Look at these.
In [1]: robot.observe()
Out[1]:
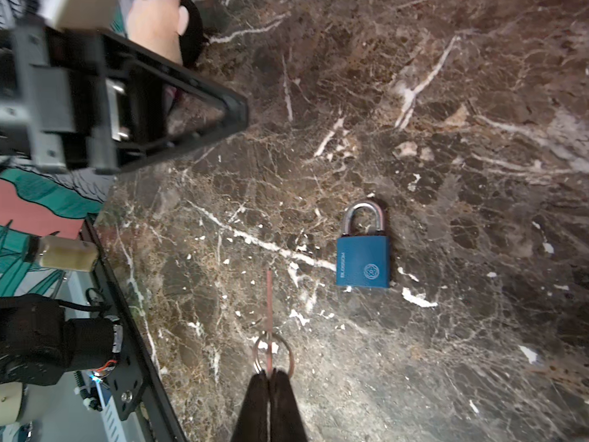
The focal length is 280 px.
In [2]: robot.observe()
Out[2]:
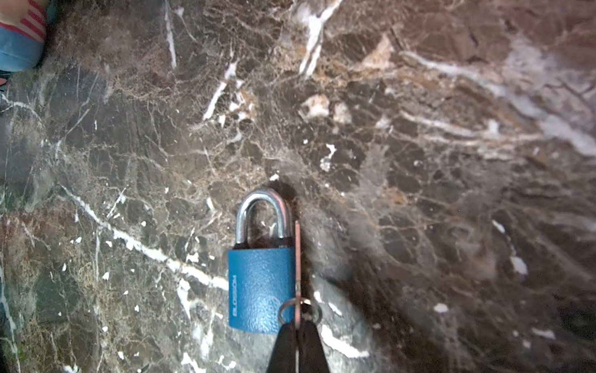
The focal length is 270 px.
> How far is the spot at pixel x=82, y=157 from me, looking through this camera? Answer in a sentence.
The picture puts the spot at pixel x=82, y=157 at a depth of 248 mm.
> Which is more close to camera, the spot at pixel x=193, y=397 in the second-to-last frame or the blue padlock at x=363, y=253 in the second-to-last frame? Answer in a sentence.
Of the spot at pixel x=193, y=397 in the second-to-last frame and the blue padlock at x=363, y=253 in the second-to-last frame, nearest the camera position is the blue padlock at x=363, y=253 in the second-to-last frame.
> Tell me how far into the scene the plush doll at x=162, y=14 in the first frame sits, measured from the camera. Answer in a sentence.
The distance between the camera and the plush doll at x=162, y=14 in the first frame comes out to 372 mm.
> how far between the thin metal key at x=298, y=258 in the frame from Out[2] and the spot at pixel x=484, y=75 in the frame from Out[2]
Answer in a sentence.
The thin metal key at x=298, y=258 in the frame from Out[2] and the spot at pixel x=484, y=75 in the frame from Out[2] sit about 101 mm from each other.
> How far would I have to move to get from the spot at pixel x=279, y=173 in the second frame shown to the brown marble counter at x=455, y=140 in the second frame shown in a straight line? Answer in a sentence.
Measured point to point, the spot at pixel x=279, y=173 in the second frame shown and the brown marble counter at x=455, y=140 in the second frame shown are 80 mm apart.
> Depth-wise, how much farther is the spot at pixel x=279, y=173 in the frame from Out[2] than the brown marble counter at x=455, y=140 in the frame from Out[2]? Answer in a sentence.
The spot at pixel x=279, y=173 in the frame from Out[2] is more remote from the camera than the brown marble counter at x=455, y=140 in the frame from Out[2] by 37 mm.
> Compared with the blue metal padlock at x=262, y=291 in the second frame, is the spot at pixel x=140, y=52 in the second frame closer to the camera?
no
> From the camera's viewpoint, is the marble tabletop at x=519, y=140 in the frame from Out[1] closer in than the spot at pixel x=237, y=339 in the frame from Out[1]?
yes
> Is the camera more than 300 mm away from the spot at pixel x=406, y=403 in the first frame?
no
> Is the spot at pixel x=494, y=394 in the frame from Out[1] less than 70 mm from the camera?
no
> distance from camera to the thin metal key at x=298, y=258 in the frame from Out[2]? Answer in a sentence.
Seen from the camera, the thin metal key at x=298, y=258 in the frame from Out[2] lies at a depth of 124 mm.
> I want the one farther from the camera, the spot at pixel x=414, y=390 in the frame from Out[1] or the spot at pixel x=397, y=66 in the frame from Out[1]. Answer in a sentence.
As for the spot at pixel x=414, y=390 in the frame from Out[1] and the spot at pixel x=397, y=66 in the frame from Out[1], the farther away is the spot at pixel x=397, y=66 in the frame from Out[1].
